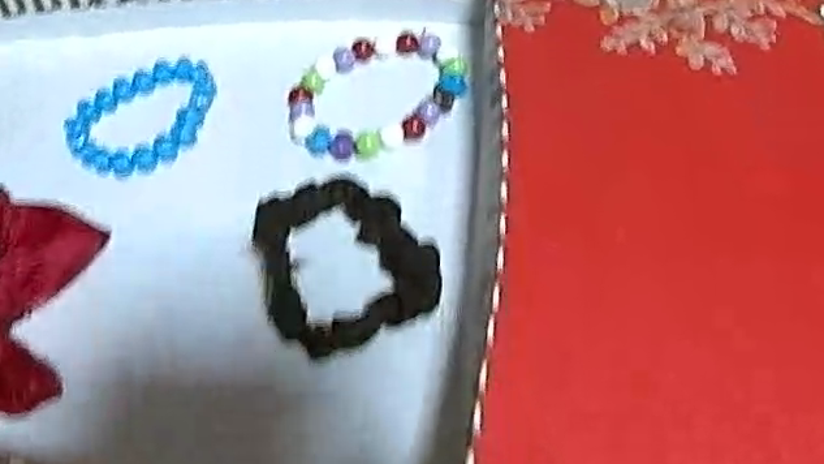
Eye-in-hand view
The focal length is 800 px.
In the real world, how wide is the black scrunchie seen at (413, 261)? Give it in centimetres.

About 5.1 centimetres across.

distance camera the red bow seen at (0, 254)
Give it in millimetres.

Its depth is about 265 millimetres.

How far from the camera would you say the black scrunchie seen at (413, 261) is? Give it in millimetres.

The black scrunchie seen at (413, 261) sits about 250 millimetres away.

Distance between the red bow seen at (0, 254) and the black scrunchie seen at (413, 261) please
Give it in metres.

~0.144 metres

